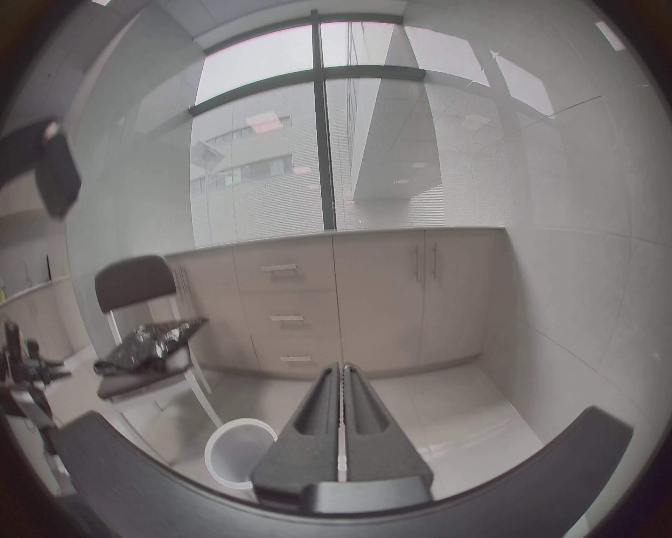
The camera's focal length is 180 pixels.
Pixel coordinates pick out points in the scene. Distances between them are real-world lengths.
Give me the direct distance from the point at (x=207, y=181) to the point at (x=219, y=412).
Approximately 61.1 in
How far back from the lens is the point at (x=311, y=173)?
Approximately 41.8 in
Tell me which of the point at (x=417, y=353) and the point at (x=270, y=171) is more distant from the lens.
The point at (x=270, y=171)
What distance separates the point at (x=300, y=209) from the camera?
Approximately 44.3 in
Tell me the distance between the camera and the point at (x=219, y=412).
Approximately 26.1 in
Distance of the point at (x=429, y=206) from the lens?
Approximately 45.0 in
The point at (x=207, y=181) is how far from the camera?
Approximately 45.4 in
